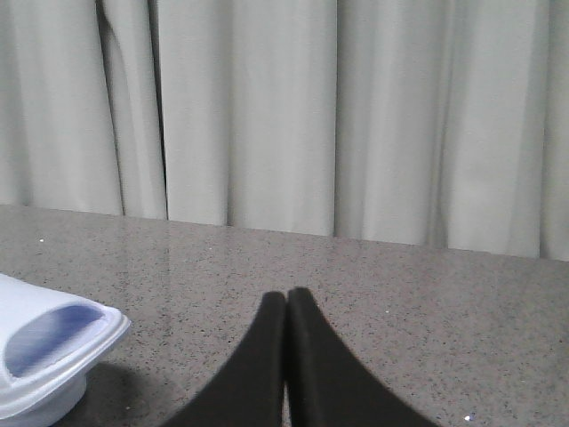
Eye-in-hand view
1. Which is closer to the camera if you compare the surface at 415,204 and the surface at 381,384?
surface at 381,384
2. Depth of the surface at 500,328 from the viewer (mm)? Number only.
444
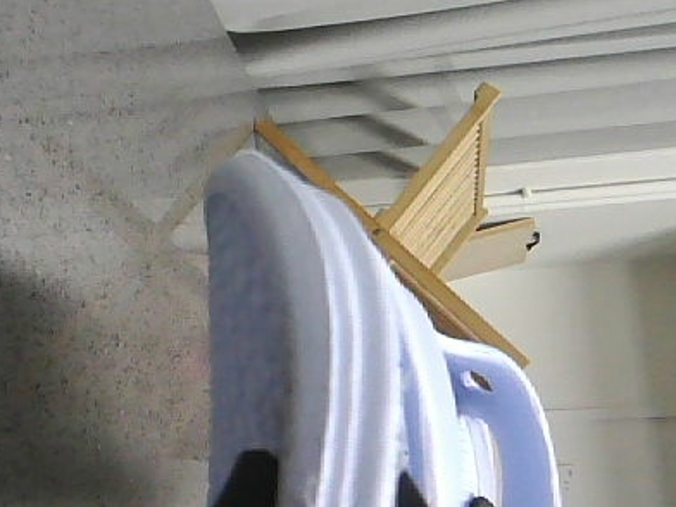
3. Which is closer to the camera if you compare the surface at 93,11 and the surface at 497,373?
surface at 497,373
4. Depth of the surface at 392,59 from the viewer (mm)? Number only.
1007
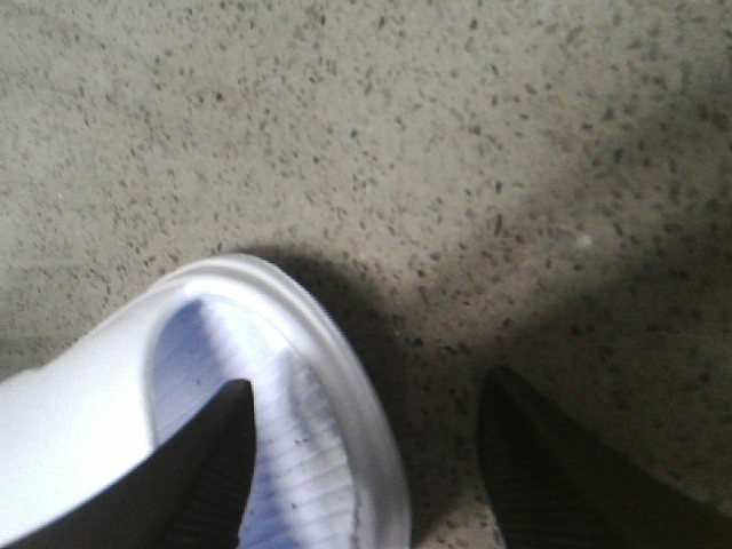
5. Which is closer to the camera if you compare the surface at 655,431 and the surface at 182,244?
surface at 655,431
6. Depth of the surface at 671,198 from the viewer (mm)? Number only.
110
